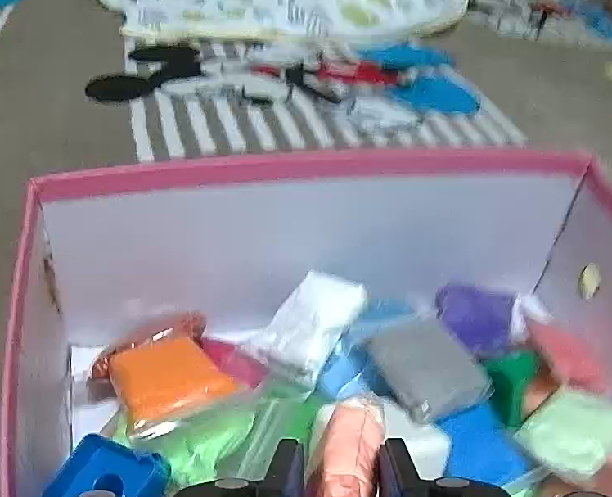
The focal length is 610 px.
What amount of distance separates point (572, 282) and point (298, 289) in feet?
0.54

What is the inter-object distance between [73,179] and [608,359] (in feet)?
0.94

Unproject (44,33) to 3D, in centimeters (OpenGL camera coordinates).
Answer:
(-31.1, 26.1, -65.3)

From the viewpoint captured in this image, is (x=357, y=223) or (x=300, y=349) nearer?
(x=300, y=349)

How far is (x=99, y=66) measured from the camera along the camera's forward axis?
58.1 centimetres

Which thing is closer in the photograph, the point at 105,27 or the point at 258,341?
the point at 258,341

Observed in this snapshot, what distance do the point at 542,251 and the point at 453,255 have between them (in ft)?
0.21

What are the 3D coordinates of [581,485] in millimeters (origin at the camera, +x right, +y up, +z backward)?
(121, -103, -235)

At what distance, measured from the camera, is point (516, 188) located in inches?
12.16

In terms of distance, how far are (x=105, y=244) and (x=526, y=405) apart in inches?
8.28

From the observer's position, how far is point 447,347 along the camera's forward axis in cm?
26.9

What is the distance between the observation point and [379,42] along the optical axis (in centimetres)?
67.9

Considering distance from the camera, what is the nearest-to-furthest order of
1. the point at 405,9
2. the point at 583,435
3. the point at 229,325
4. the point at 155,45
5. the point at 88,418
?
the point at 583,435 → the point at 88,418 → the point at 229,325 → the point at 155,45 → the point at 405,9

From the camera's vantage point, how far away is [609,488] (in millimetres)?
235

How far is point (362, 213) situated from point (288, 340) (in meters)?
0.07

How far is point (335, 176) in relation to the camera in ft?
0.91

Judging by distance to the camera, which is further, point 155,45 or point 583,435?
point 155,45

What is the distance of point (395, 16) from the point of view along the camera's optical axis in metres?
0.68

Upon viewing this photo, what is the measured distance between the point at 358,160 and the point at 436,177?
43mm

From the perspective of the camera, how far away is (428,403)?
0.24 meters

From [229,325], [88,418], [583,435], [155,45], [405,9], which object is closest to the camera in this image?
[583,435]

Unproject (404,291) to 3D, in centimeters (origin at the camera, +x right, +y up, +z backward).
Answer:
(5.4, -2.3, -33.2)

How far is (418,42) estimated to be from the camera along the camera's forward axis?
2.309 feet
